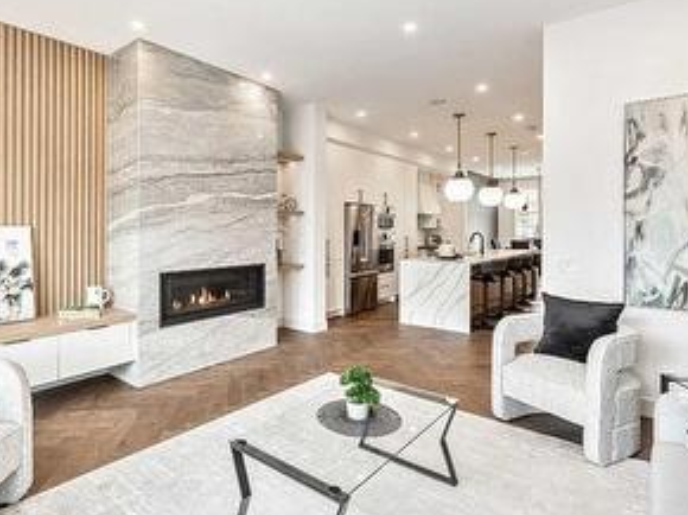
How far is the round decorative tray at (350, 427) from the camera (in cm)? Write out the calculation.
Edges: (316, 413), (402, 424)
Real span ≈ 41.7 cm
Apparent span = √((402 − 316)² + (424 − 413)²) = 87 px
Focal length ≈ 450 px
Distance = focal length × real span / apparent span = 450 × 41.7 / 87 = 215.7 cm
